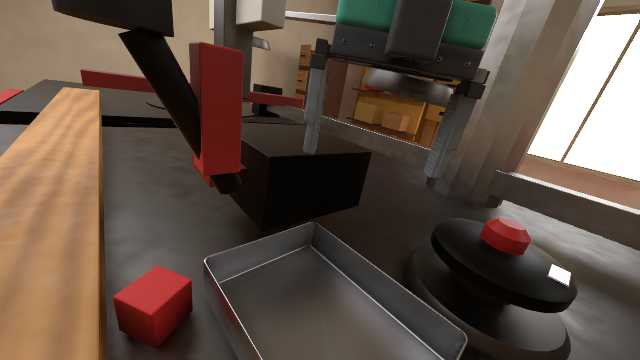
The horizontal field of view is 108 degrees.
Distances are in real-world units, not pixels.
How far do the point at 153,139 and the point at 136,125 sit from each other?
15.73 inches

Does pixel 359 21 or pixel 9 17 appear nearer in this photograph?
pixel 359 21

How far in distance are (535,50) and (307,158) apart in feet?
2.348

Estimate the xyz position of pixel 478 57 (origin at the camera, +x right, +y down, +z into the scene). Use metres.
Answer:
(0.116, -0.090, 0.172)

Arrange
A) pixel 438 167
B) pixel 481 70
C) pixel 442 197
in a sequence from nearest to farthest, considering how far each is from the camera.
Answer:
1. pixel 481 70
2. pixel 438 167
3. pixel 442 197

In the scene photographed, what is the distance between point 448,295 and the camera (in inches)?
13.50

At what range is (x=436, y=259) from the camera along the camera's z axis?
41.8 cm

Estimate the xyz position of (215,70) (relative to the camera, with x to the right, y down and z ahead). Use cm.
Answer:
(-7.7, -8.0, 17.2)

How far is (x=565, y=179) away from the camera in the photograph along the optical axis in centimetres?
368.5

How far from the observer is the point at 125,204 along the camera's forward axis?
1.513 feet

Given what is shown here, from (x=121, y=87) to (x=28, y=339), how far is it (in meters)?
1.173

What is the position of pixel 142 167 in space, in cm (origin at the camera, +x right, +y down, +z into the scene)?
(-47.2, -3.3, 62.6)

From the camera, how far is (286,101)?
5.114 ft

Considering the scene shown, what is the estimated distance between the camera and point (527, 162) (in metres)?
4.003

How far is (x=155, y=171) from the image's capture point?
61.7 centimetres

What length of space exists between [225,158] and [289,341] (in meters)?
0.217

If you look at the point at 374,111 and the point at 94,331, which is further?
the point at 374,111

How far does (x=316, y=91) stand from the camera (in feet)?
0.661

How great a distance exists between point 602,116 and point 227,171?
16.843 feet

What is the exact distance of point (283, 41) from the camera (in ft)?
14.973

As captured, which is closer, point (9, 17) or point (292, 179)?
point (292, 179)

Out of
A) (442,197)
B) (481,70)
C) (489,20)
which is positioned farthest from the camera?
(442,197)

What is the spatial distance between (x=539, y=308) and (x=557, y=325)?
0.097 metres
